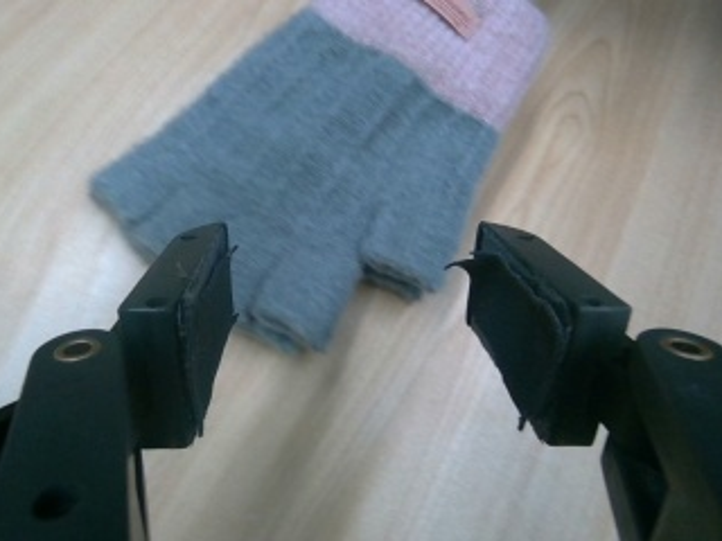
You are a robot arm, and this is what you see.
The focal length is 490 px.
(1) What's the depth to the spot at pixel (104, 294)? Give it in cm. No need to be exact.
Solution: The spot at pixel (104, 294) sits about 15 centimetres away.
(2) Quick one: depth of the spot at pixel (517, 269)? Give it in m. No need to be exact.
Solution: The spot at pixel (517, 269) sits about 0.09 metres away.
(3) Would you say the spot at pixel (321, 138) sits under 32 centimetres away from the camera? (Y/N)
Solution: Y.
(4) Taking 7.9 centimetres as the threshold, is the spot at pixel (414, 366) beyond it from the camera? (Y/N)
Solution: Y.
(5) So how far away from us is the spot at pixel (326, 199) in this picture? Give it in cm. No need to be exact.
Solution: 17 centimetres.
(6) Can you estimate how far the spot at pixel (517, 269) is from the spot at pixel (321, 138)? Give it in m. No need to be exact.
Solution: Close to 0.10 metres.
